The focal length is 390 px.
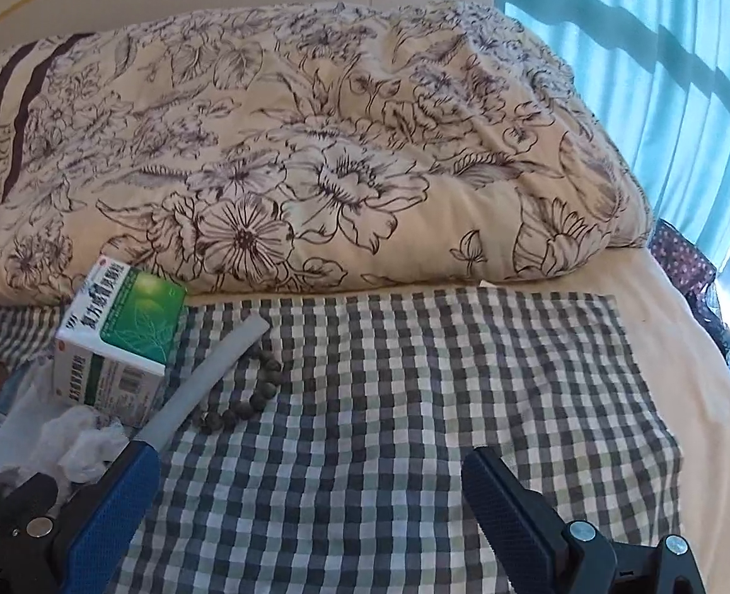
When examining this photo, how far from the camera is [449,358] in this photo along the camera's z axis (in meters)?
0.29

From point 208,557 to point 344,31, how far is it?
2.032ft

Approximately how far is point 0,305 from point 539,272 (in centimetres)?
61.8

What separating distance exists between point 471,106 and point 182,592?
0.48 m

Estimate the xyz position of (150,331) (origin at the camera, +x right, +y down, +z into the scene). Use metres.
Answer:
(-0.143, 0.021, 0.232)

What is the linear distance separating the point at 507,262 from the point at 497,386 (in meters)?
0.12

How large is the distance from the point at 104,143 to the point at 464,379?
58.8 centimetres

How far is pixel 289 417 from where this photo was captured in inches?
10.36

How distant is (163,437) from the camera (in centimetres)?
23.3

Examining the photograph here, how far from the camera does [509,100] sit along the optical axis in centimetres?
36.4

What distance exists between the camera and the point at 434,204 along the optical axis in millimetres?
326

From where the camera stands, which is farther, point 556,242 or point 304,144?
point 304,144

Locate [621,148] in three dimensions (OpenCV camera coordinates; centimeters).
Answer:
(94.1, -55.4, 111.1)

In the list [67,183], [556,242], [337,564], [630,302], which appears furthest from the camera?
[67,183]

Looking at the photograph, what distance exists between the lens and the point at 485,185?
1.075 feet

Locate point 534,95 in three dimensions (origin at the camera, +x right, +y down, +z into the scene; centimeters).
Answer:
(20.3, -23.7, 38.0)

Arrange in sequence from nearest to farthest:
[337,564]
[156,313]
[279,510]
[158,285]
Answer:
[337,564] → [279,510] → [156,313] → [158,285]

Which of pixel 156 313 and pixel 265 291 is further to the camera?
pixel 265 291

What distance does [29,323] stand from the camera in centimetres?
32.5

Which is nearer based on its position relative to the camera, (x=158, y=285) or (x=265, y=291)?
(x=158, y=285)

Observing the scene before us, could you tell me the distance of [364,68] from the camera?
42.0 centimetres

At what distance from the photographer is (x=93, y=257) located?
320mm

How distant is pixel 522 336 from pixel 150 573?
32.5 centimetres
